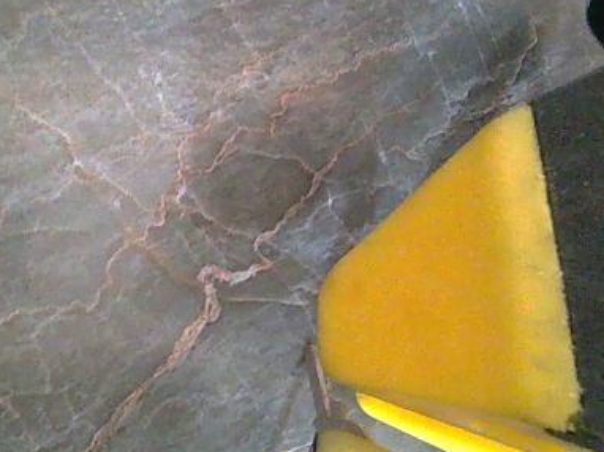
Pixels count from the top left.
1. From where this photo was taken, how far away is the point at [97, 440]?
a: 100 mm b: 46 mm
a: 100 mm
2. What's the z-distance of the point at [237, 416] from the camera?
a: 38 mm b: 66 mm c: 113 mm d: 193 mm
c: 113 mm
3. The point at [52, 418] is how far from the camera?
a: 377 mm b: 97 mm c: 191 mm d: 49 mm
b: 97 mm
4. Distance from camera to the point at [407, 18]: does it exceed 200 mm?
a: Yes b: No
b: No
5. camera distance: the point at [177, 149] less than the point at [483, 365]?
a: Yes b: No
b: No
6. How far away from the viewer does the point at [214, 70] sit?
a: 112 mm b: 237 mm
a: 112 mm
